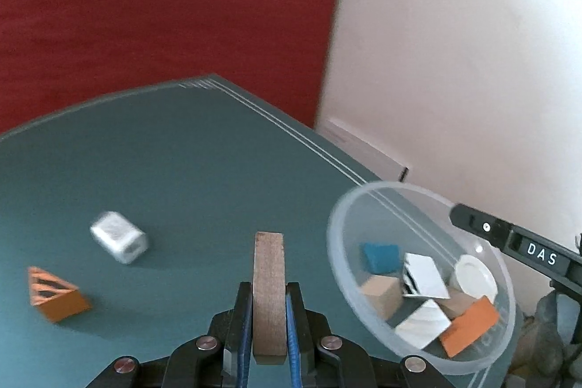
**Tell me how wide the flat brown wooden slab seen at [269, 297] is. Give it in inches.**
0.5 in

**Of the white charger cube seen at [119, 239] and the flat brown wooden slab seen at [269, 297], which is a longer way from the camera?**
The white charger cube

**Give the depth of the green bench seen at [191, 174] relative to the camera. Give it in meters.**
0.298 m

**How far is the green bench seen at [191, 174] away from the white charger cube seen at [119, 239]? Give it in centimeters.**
12.8 cm

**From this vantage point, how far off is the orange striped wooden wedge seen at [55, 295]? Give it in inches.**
5.4 in

